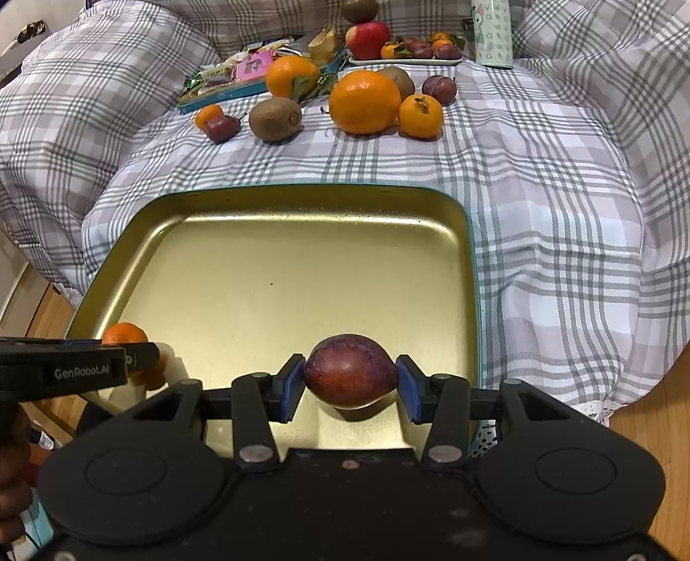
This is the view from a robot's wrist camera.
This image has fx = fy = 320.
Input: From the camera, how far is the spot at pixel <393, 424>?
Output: About 6.6 inches
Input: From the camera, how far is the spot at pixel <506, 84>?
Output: About 13.7 inches
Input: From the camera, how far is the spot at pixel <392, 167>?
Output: About 10.3 inches
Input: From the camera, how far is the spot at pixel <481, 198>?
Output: About 9.1 inches
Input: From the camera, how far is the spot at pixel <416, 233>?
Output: About 9.6 inches
